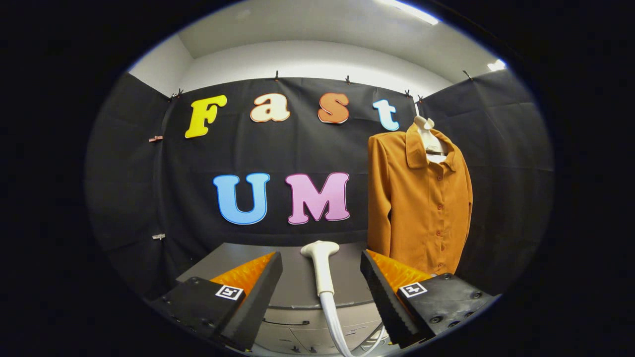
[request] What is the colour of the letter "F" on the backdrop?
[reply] The letter "F" is yellow.
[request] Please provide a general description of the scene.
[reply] A wide-angle view shows a space enclosed by black cloth, with large colourful letters displayed on the backdrop and a long-sleeved shirt hanging on the right. A pale handheld device with a cable attached is visible near the centre, above a dark surface. The two jaws of a gripper extend into view from the lower part of the image.
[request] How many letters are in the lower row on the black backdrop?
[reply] Two letters.
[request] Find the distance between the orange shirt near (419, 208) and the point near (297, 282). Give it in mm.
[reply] around 390 mm
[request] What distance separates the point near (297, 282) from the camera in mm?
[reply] around 315 mm
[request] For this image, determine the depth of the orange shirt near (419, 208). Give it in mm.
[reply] around 393 mm
